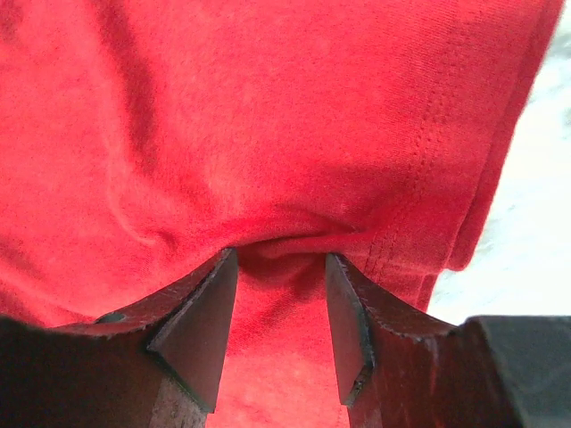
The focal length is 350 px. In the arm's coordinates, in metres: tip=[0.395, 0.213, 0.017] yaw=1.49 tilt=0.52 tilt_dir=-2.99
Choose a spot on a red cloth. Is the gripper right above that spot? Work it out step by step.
Red cloth: at (290, 131)
Spot straight below the gripper: (280, 255)
Gap right in the picture ~ 0.005 m
Gap up in the picture ~ 0.052 m
Picture right, in the arm's axes = (cos(yaw), sin(yaw)) = (cos(1.49), sin(1.49)) = (0.081, 0.997)
Picture up, in the arm's axes = (-sin(yaw), cos(yaw)) = (-0.997, 0.081)
Move = gap right * picture right + gap up * picture up = 0.005 * (0.081, 0.997) + 0.052 * (-0.997, 0.081) = (-0.051, 0.009) m
New position = tip + move = (0.395, 0.213) + (-0.051, 0.009) = (0.344, 0.222) m
Distance to move = sqrt((-0.051)**2 + 0.009**2) = 0.052 m
Lined up (within 0.02 m)? 0.052 >= 0.02, so no
